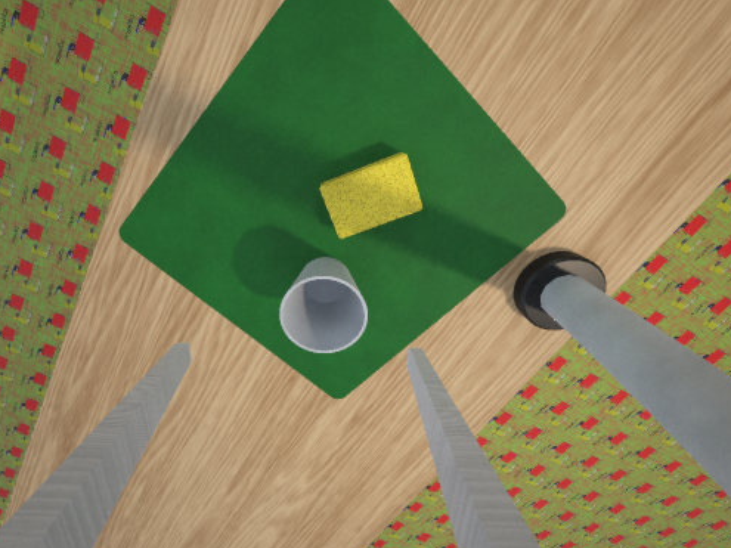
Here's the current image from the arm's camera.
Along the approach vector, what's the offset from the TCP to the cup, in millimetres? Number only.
268
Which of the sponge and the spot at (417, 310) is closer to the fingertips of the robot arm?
sponge
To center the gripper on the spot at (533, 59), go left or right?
right
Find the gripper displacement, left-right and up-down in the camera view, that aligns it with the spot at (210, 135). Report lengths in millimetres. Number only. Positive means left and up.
(110, 57)
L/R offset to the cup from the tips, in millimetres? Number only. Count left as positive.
-3
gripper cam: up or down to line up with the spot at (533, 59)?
up
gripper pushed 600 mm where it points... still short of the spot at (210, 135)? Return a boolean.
false
